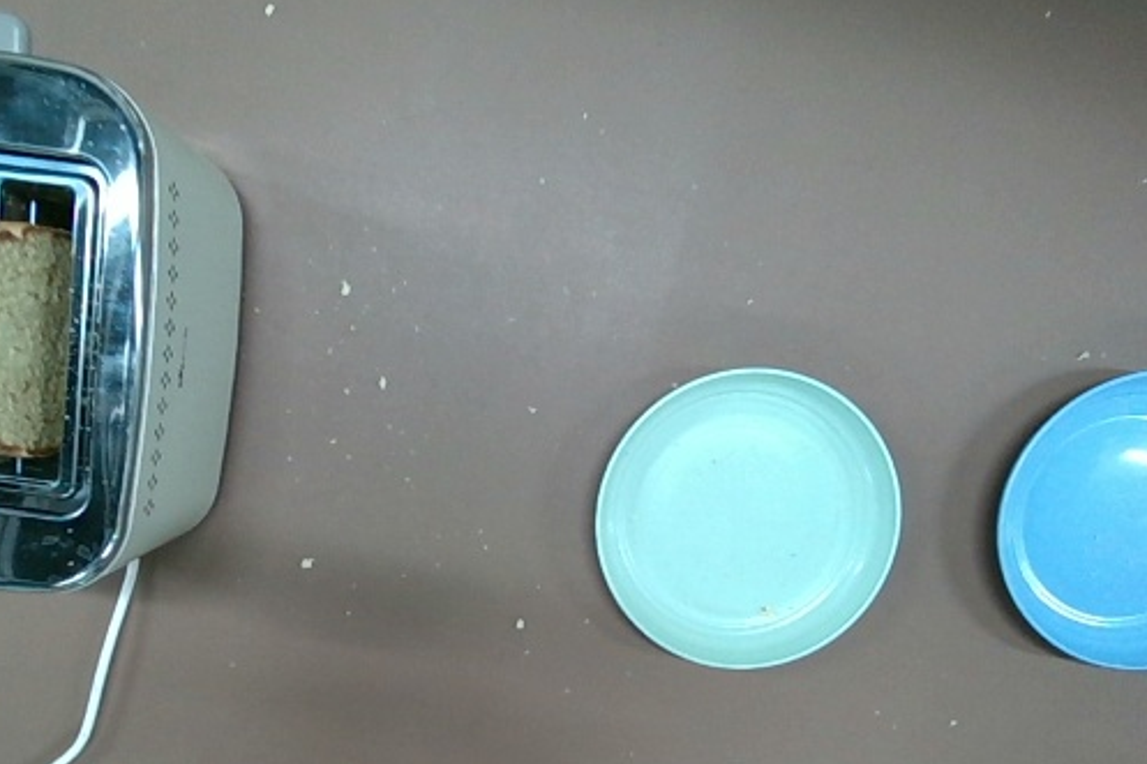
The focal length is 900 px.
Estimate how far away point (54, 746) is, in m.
0.634
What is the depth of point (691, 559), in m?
0.595
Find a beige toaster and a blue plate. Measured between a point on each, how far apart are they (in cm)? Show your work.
Beige toaster: pixel (185, 324), depth ≈ 46.7 cm
Blue plate: pixel (1108, 522), depth ≈ 58.4 cm
Offset across the image ≈ 58.1 cm
Depth offset = 58.4 − 46.7 = 11.7 cm
Straight-line distance = √(offset across the image² + depth offset²) = √(58.1² + 11.7²) = 59.3 cm
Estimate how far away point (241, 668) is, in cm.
62.2
